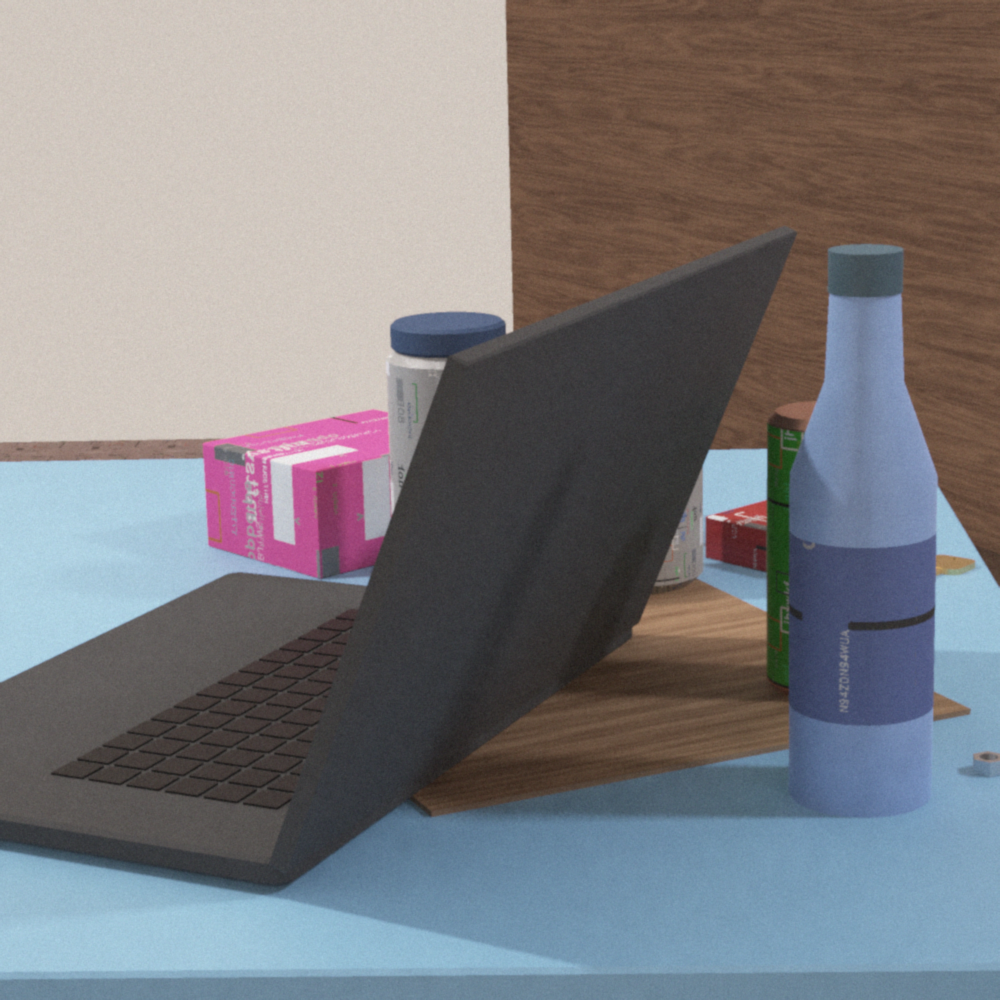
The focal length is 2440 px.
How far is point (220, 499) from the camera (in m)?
1.440
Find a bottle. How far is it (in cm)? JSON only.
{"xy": [862, 562], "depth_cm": 98.0}
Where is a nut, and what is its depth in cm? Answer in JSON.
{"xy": [986, 764], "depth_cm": 104.7}
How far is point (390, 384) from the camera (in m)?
1.296
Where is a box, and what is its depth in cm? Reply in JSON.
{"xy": [302, 494], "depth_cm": 137.9}
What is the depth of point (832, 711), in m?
0.999
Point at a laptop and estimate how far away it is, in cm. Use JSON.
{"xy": [444, 617], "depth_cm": 96.2}
